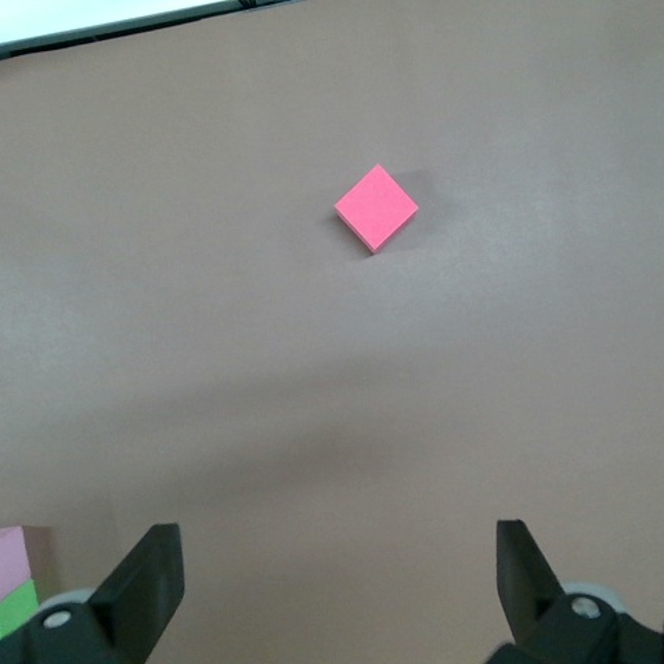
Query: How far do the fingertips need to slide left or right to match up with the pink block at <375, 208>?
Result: About 1.3 centimetres right, I think.
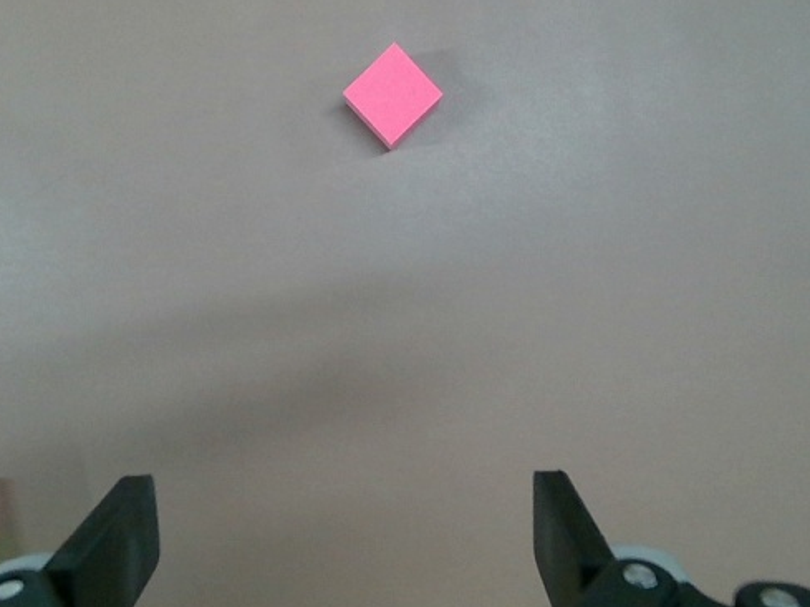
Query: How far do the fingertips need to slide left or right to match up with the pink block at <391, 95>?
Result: About 1.6 centimetres right, I think.
